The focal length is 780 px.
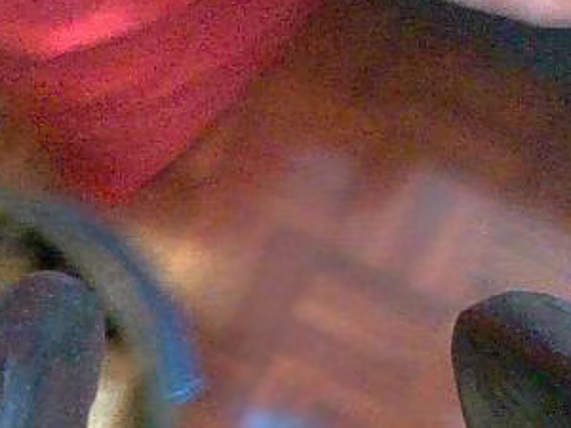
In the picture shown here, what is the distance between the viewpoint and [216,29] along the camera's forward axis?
504 mm

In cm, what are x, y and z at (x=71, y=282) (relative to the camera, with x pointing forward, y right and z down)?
(9.7, -2.8, 0.9)

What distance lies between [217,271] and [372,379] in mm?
170

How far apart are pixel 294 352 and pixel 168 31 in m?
0.330

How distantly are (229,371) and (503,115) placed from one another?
0.354 metres

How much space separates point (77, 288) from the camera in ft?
0.313

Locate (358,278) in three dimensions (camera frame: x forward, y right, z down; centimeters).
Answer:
(70.5, 6.5, 6.1)

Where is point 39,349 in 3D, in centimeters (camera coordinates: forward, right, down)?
(7.5, -2.5, 1.4)

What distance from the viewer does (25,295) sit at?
8.9cm

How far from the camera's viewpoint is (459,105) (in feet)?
2.472

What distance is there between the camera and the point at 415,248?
71.3cm

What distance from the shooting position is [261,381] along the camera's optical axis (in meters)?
0.685

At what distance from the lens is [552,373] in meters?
0.080

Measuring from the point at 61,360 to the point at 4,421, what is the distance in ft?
0.046

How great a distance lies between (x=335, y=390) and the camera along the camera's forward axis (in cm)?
68.5

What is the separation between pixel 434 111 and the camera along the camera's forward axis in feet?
2.459
